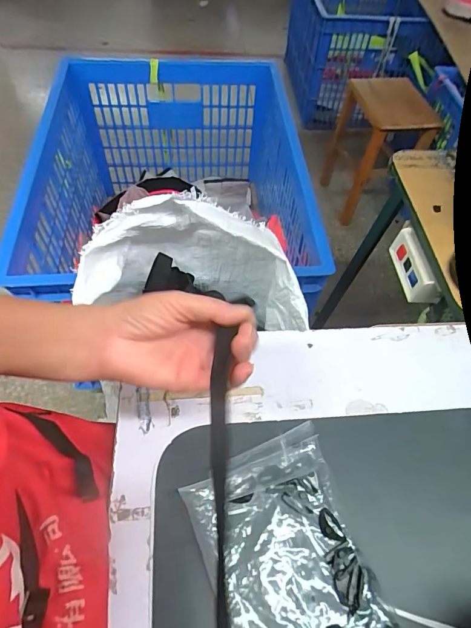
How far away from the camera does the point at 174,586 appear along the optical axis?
0.33 meters

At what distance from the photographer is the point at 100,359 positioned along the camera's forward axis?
0.934 feet

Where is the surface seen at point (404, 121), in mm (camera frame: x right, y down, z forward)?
(573, -653, 1338)

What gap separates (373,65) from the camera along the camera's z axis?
1.74 metres

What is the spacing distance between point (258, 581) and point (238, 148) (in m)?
1.29

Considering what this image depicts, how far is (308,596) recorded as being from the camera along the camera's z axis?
33.1 centimetres

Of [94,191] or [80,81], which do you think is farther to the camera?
[94,191]

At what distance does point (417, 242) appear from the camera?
0.58m

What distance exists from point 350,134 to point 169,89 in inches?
28.79

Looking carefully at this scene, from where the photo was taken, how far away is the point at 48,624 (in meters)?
0.26

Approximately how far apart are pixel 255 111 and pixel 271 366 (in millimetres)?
1091

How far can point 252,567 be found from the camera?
33.9 centimetres

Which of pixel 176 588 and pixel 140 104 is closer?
pixel 176 588

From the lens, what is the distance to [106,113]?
1189 mm

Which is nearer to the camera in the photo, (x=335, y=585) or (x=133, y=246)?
(x=335, y=585)

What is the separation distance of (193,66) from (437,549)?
4.029 ft

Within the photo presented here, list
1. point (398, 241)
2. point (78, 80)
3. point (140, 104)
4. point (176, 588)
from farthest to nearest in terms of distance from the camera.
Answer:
1. point (140, 104)
2. point (78, 80)
3. point (398, 241)
4. point (176, 588)

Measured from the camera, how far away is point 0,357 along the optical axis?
0.28 meters

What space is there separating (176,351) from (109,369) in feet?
0.17

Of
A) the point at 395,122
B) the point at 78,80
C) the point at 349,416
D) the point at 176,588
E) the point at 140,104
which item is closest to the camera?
the point at 176,588

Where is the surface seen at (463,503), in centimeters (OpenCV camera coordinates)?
(22.4, 18.6, 38.8)

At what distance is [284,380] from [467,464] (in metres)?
0.20

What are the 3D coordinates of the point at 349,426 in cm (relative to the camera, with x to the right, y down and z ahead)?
(11.9, 11.9, 41.5)
